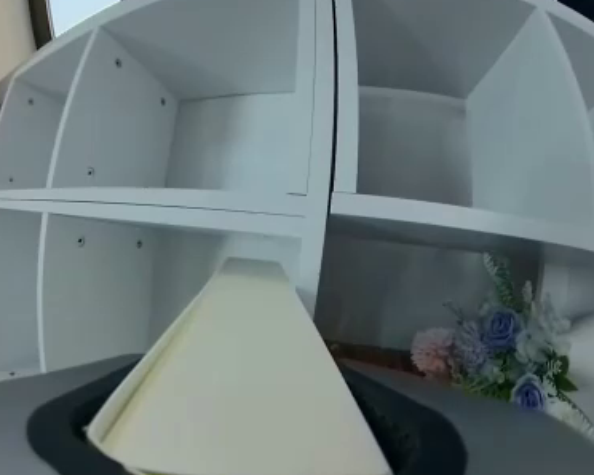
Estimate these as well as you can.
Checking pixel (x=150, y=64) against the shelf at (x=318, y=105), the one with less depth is the shelf at (x=318, y=105).
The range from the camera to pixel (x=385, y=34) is 10.4 in.
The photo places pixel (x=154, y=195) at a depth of 6.9 in.
